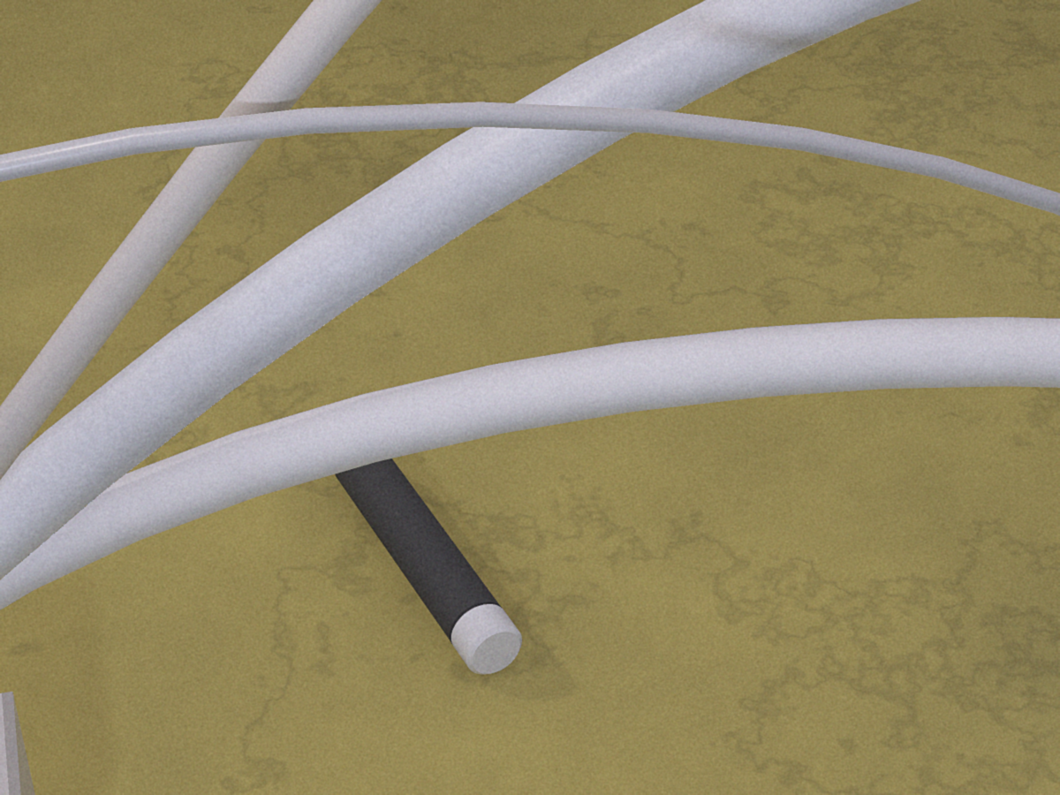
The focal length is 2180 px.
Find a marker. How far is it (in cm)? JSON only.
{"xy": [434, 566], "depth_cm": 50.5}
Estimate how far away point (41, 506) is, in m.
0.358
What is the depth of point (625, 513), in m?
0.540
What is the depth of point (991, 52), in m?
0.721
